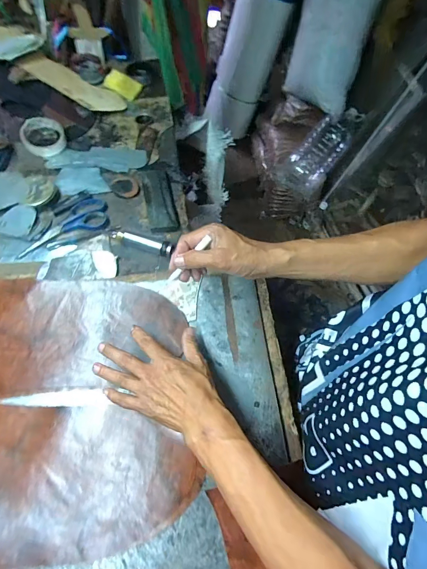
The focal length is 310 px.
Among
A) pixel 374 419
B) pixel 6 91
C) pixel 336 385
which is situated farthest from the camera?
pixel 6 91

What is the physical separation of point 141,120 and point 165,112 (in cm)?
6.6

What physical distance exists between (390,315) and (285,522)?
0.203 meters

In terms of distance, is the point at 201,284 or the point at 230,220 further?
the point at 230,220

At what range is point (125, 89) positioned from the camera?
0.782 m

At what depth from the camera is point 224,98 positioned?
6.156ft

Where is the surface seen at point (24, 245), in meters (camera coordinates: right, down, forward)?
(-0.335, -0.069, 0.554)

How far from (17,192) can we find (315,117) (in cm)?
158.2

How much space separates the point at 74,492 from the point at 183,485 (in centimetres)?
12.7

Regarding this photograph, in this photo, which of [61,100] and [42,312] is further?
[61,100]

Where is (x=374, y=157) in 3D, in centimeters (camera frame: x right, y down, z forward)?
(79.1, -62.5, 153.7)

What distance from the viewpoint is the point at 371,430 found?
264 millimetres

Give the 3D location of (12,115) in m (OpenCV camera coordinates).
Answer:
(-0.461, -0.388, 0.716)

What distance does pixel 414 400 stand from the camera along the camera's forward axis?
0.220 m

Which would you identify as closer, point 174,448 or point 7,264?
point 174,448

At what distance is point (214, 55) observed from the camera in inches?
85.31

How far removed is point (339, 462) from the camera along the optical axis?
313 millimetres

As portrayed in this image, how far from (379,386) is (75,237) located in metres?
0.523

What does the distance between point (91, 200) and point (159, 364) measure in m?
0.385

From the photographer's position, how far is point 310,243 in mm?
397

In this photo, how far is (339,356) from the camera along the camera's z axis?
0.357 m

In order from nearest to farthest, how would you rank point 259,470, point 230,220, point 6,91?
point 259,470, point 6,91, point 230,220

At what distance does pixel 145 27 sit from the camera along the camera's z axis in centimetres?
78.8
